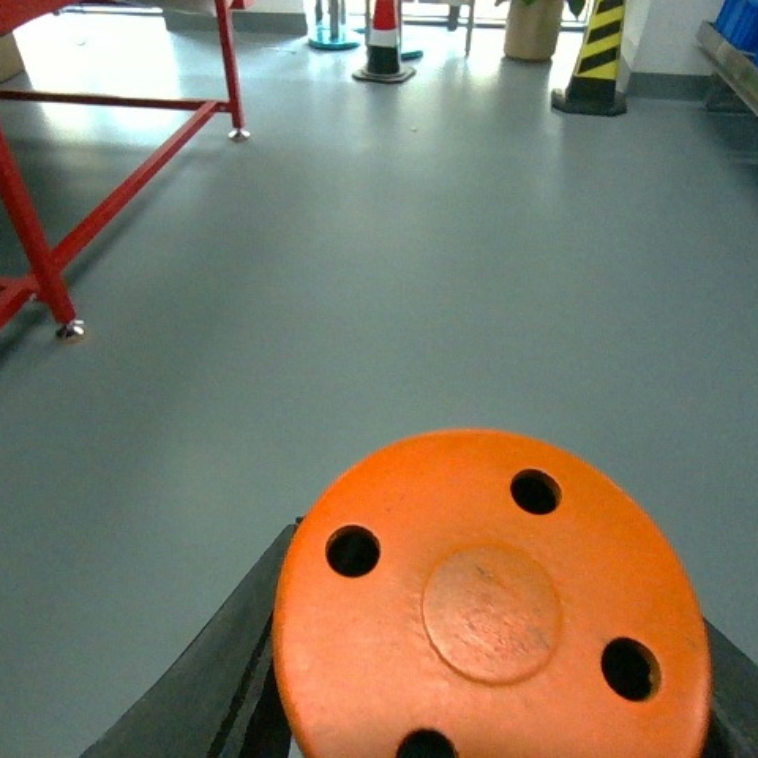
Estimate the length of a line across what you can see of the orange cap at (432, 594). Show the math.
Real size: about 4.6 cm
Edges: (278, 594), (694, 594)
Size in pixels = 694 - 278 = 416 px
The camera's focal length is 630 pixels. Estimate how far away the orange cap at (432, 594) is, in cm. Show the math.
Depth = focal length * real size / size in pixels = 630 * 4.6 / 416 = 7.0 cm
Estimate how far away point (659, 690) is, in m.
0.06
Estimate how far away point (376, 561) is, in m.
0.07
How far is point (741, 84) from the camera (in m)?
2.31
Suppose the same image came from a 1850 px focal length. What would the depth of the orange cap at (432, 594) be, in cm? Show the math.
Depth = focal length * real size / size in pixels = 1850 * 4.6 / 416 = 20.5 cm
